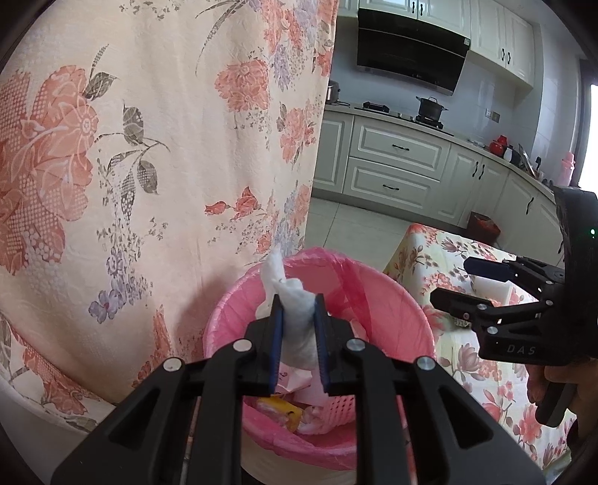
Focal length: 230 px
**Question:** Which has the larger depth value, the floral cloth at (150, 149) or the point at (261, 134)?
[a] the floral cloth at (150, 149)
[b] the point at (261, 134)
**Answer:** b

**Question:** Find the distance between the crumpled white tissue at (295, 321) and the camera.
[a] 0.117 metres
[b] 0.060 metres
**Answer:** a

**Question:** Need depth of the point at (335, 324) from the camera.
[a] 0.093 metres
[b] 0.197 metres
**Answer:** a

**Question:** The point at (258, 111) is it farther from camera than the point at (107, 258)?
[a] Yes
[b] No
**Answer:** a

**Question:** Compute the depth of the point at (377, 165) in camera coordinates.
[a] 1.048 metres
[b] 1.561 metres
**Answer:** b

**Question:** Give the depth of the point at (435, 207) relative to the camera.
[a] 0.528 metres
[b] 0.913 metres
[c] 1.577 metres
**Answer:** c

